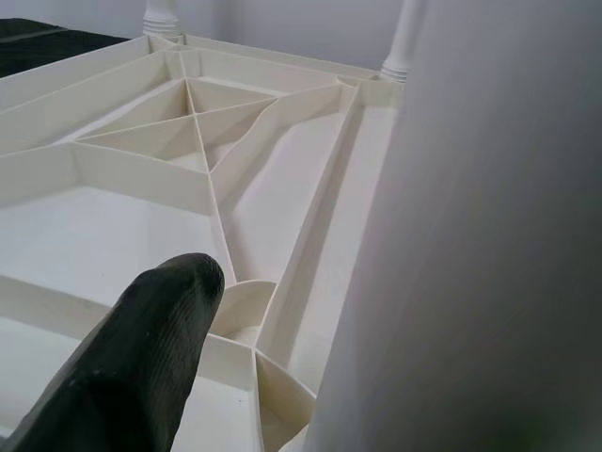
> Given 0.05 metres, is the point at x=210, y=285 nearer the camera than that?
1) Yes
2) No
2
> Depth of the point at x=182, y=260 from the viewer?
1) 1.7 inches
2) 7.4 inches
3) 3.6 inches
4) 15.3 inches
3
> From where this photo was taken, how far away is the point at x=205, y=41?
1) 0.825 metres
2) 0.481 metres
2
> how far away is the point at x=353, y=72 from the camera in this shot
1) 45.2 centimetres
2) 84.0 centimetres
1
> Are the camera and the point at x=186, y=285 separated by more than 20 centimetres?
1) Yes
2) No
2
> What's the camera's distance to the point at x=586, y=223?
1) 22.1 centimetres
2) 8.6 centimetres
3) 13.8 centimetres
2
